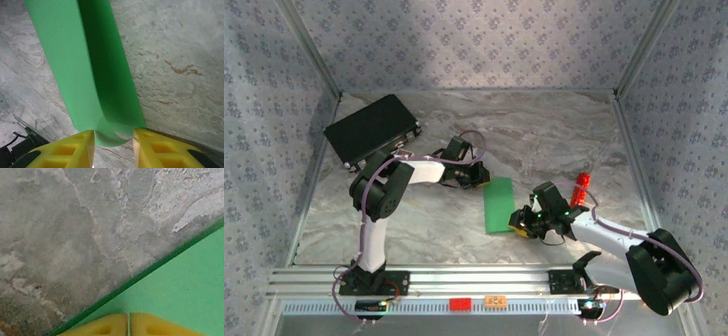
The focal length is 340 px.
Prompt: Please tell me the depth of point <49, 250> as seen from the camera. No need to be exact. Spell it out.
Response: seven centimetres

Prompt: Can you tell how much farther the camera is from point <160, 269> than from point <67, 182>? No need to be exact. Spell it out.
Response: four centimetres

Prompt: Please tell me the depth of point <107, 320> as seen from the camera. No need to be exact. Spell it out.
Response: nine centimetres

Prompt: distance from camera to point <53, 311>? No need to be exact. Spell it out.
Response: eight centimetres

